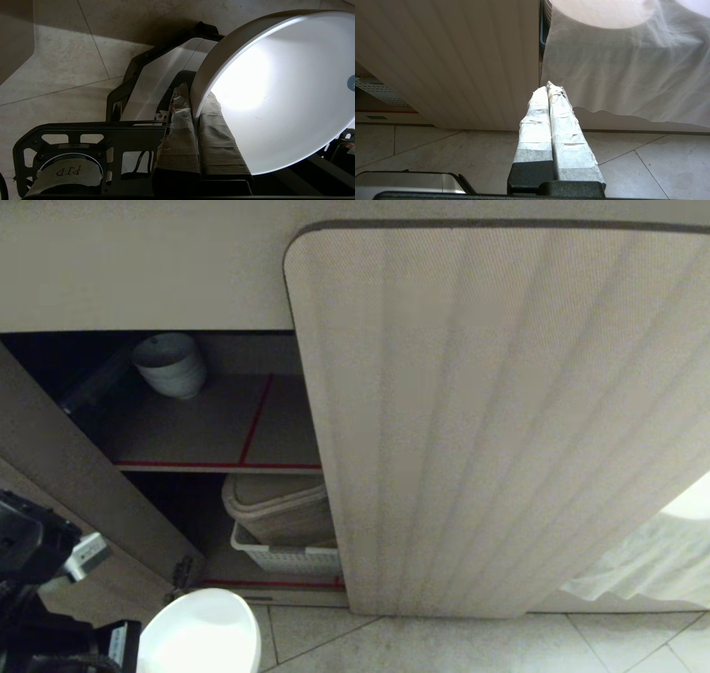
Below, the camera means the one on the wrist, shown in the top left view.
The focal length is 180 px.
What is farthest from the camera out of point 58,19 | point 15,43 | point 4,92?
point 4,92

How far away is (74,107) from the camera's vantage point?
0.73 m

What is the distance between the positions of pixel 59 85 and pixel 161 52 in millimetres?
455

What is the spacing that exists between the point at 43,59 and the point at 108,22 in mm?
255

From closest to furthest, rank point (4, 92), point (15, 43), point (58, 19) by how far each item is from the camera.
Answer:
point (15, 43)
point (58, 19)
point (4, 92)

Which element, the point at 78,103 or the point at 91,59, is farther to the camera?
the point at 78,103

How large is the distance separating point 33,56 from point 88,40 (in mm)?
186

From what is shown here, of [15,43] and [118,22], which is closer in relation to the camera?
[15,43]

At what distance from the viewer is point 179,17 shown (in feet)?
2.09

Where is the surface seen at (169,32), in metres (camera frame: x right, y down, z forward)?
(-0.031, -0.254, 0.660)

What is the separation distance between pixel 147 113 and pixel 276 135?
0.41 meters

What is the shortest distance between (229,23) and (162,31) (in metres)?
0.27

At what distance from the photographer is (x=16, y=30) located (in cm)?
43.7

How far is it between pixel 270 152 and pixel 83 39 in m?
0.65

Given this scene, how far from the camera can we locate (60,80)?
2.154ft

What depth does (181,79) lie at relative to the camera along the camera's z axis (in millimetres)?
495

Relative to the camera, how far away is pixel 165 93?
50.4 cm

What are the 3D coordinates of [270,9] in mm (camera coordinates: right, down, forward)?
(365, -366, 707)

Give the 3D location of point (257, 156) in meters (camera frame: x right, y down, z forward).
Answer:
(0.074, 0.050, 0.167)

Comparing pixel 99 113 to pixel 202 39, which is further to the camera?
pixel 99 113

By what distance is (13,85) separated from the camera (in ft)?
2.05

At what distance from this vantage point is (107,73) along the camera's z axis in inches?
27.07

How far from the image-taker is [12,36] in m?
0.42
